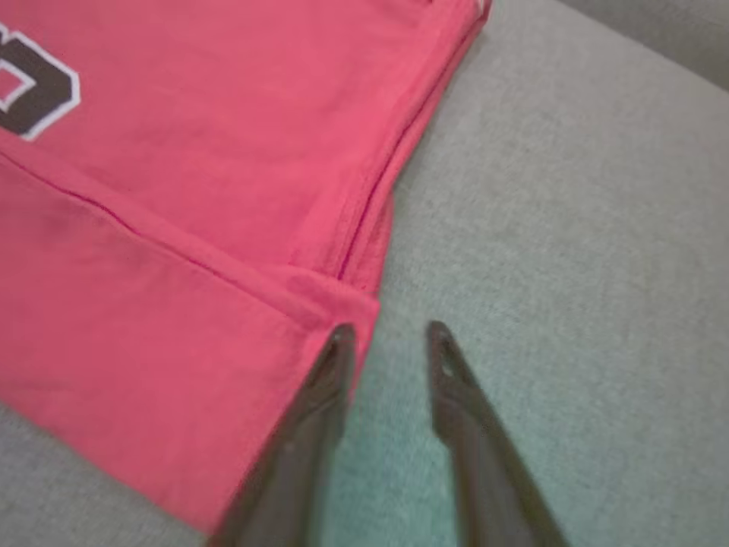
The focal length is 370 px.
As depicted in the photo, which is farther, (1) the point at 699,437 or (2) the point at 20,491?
(1) the point at 699,437

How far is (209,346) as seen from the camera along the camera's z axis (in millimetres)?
122

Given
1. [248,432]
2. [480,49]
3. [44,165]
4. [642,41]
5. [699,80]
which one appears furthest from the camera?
[642,41]

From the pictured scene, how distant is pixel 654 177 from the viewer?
0.179 m

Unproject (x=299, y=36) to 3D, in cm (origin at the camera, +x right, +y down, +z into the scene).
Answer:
(-2.9, -10.6, 17.6)

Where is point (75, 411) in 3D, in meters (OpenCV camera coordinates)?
(-0.089, 0.042, 0.114)

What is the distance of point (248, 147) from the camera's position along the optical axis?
0.501ft

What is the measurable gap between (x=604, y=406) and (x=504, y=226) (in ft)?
0.269

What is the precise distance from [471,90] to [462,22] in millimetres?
30

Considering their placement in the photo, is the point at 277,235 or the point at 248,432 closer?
the point at 248,432

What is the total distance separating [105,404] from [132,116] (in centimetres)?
10.9

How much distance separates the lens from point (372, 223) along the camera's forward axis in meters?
0.142

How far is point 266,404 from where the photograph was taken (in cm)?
11.5

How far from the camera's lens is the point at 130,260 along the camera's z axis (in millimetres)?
129

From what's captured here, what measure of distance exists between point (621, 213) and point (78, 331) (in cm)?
21.9

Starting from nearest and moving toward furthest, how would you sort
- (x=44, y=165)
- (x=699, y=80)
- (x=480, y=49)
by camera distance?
(x=44, y=165) < (x=480, y=49) < (x=699, y=80)

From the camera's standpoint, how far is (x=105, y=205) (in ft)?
0.431

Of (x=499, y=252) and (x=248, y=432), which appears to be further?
(x=499, y=252)

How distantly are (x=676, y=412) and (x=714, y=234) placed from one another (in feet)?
0.308

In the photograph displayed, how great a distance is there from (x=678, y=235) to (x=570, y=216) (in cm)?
5.8

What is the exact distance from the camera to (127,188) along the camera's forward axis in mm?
143

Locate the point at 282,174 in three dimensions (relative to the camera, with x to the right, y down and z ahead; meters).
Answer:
(-0.032, -0.038, 0.149)

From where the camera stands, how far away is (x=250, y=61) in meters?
0.168
